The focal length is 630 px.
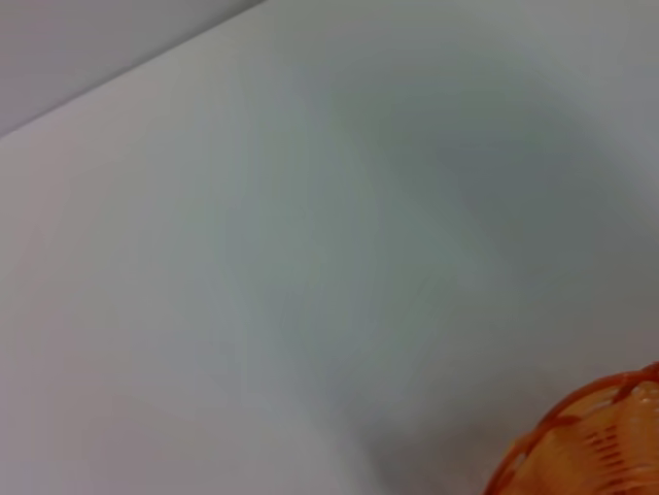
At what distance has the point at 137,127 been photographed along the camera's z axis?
0.905ft

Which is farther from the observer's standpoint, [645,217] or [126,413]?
[645,217]

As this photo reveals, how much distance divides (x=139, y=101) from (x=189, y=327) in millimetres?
110

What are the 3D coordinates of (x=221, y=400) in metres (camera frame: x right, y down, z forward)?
(-0.036, 0.054, 0.225)

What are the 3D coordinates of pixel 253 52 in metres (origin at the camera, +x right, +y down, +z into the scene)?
(-0.032, -0.094, 0.298)

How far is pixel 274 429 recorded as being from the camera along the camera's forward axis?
0.221 meters

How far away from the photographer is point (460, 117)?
0.284 m

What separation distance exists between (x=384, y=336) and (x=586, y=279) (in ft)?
0.279

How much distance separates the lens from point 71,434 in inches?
8.63

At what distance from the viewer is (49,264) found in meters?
0.247

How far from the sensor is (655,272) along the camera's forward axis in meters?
0.253

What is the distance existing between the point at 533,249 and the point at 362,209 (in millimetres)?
71

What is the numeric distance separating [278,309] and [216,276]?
0.092 feet

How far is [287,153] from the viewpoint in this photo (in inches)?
10.77

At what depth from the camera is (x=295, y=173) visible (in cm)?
26.9

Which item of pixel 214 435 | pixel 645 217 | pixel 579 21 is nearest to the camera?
pixel 214 435

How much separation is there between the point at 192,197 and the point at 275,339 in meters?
0.072

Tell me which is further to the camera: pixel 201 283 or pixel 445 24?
pixel 445 24

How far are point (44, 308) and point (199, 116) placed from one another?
10.4cm

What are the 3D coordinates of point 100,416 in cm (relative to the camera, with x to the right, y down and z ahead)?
(-7.8, 5.8, 22.2)

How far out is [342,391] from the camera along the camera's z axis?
0.228 m

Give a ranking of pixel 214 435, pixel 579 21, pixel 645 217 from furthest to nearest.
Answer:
pixel 579 21 → pixel 645 217 → pixel 214 435
